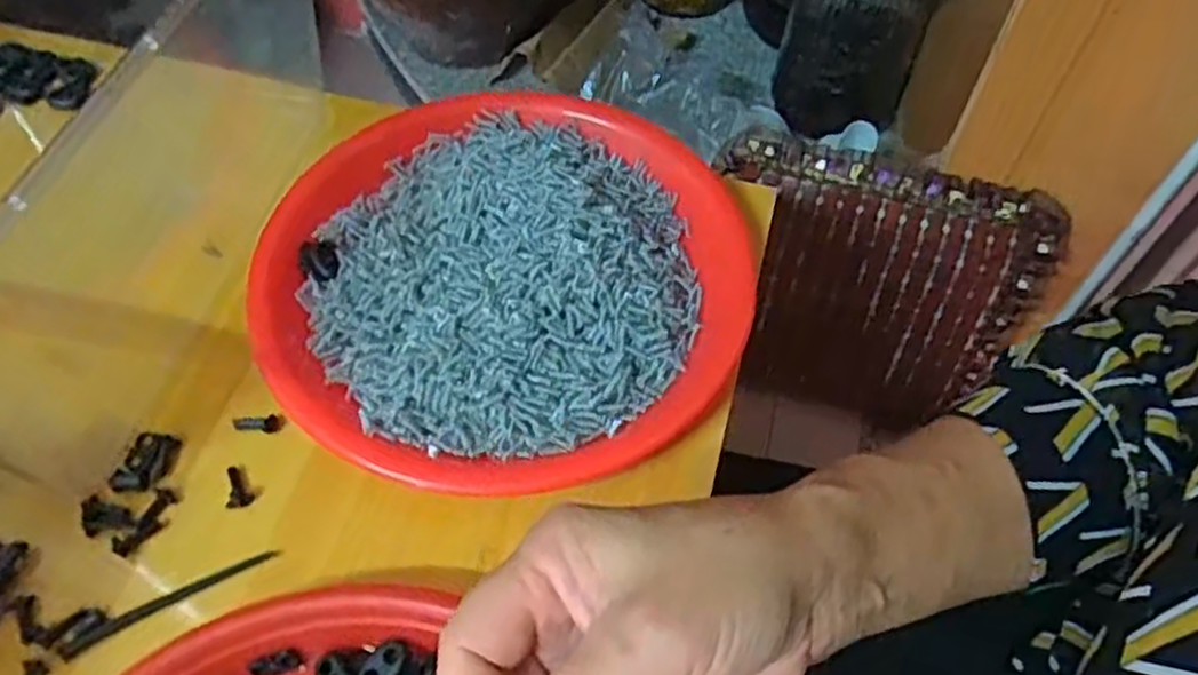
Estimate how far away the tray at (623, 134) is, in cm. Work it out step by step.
Edges: (247, 292), (757, 292)
Physical size parallel to the image plane ≈ 23.9 cm
Apparent size = 757 − 247 = 510 px
Focal length ≈ 860 px
Distance = focal length × physical size / apparent size = 860 × 23.9 / 510 = 40.3 cm
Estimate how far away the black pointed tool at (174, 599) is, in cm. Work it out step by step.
Edges: (60, 655), (270, 550)
Physical size parallel to the image plane ≈ 9.2 cm
Apparent size = √((270 − 60)² + (655 − 550)²) = 235 px
Distance = focal length × physical size / apparent size = 860 × 9.2 / 235 = 33.7 cm
